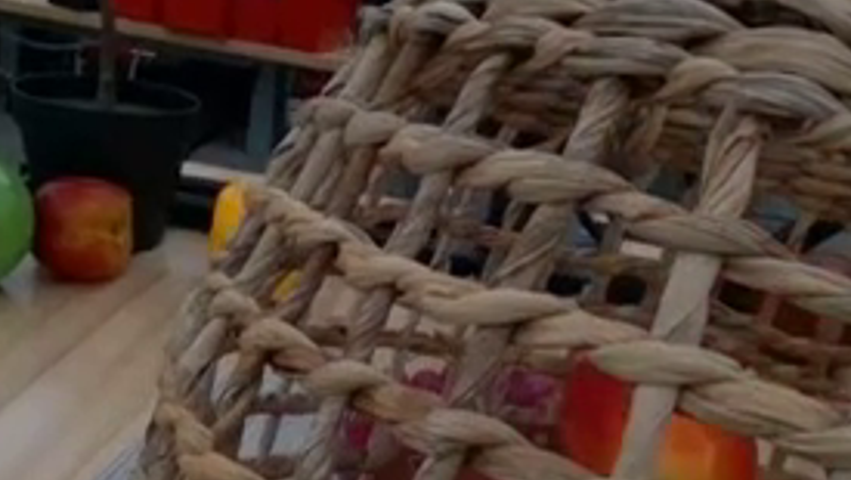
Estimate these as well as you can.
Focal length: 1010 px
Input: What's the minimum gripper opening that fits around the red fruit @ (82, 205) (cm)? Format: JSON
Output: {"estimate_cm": 5.5}
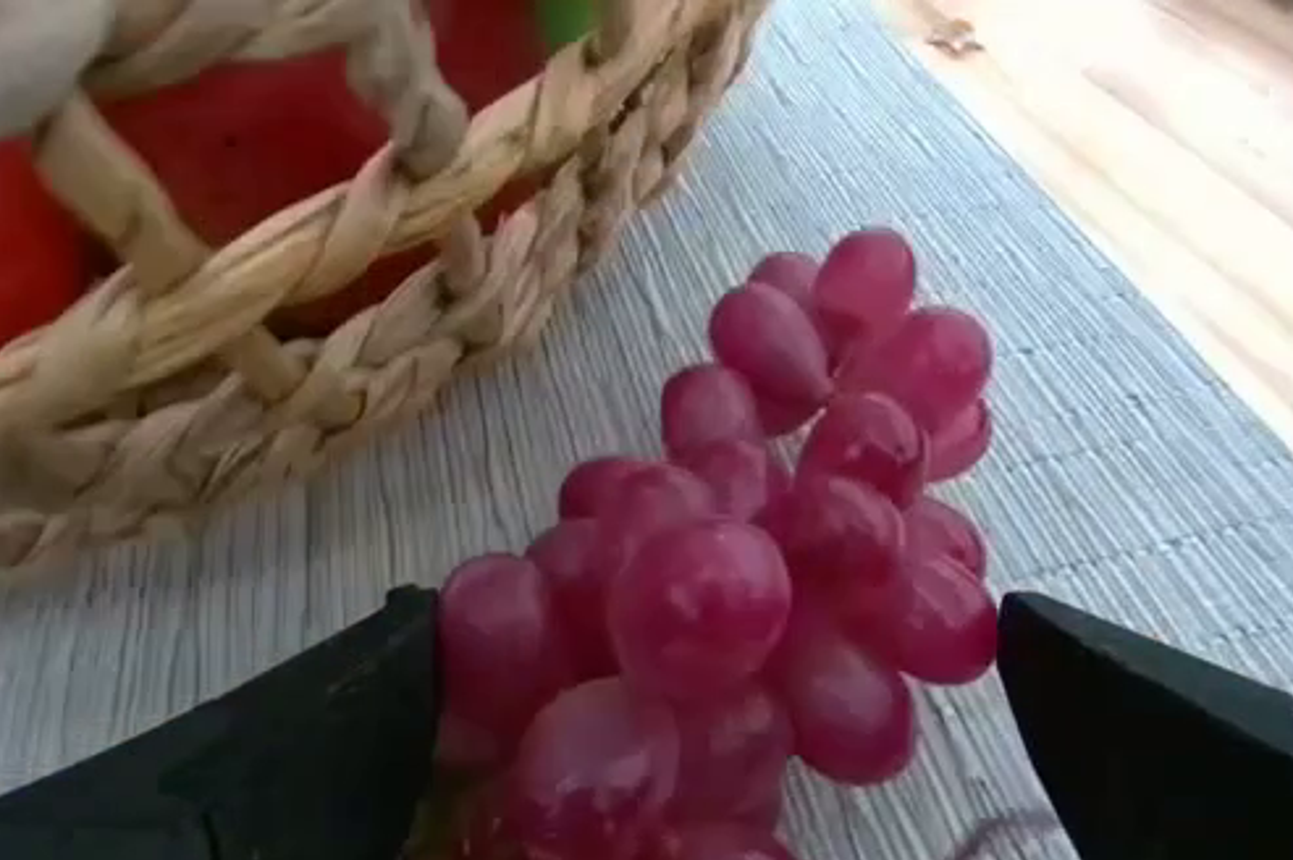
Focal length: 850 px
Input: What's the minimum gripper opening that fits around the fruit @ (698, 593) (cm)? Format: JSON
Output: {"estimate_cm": 1.9}
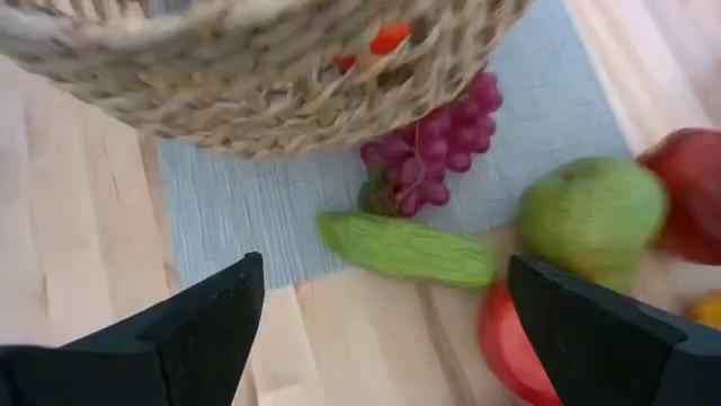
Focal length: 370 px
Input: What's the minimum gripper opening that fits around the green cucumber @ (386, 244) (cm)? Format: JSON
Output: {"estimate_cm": 3.6}
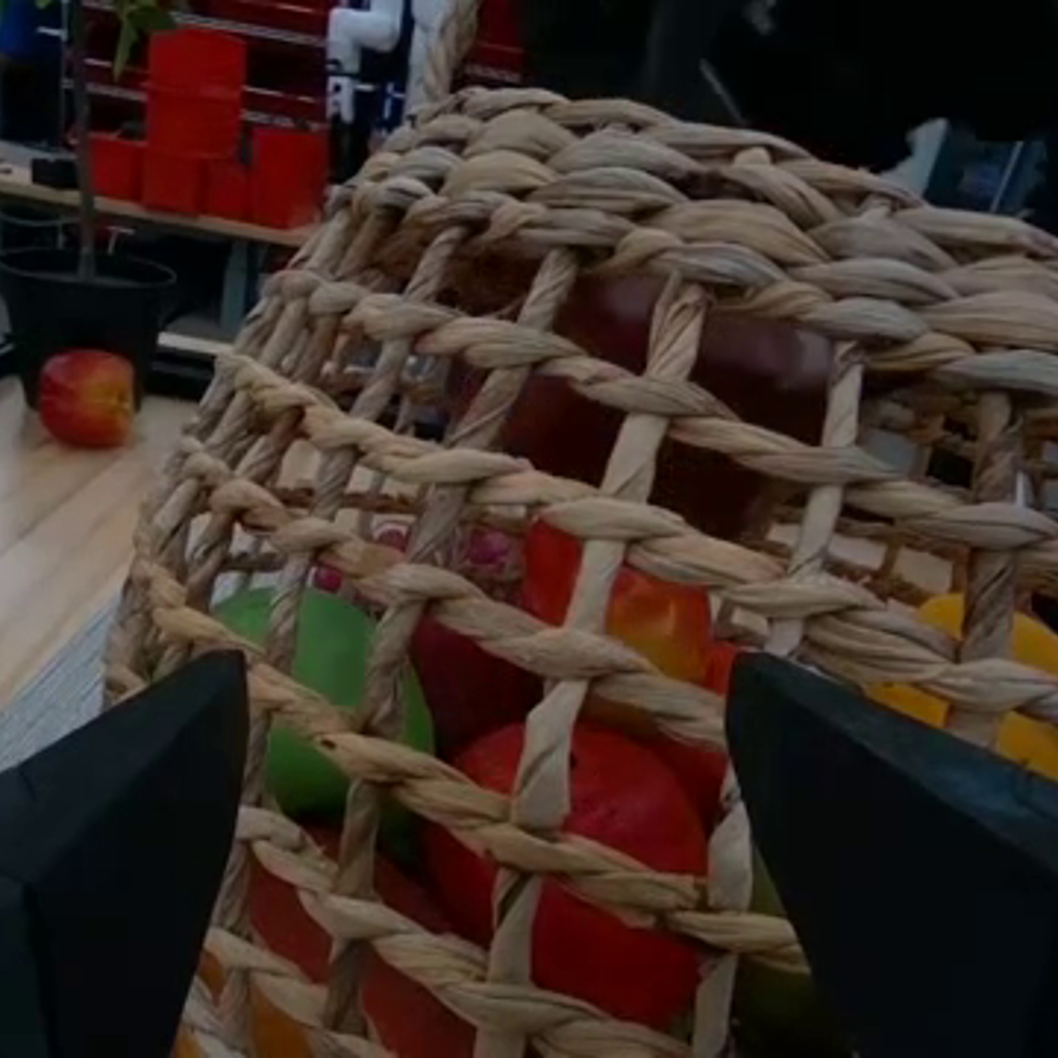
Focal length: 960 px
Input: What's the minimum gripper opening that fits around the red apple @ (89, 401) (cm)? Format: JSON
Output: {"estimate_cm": 5.9}
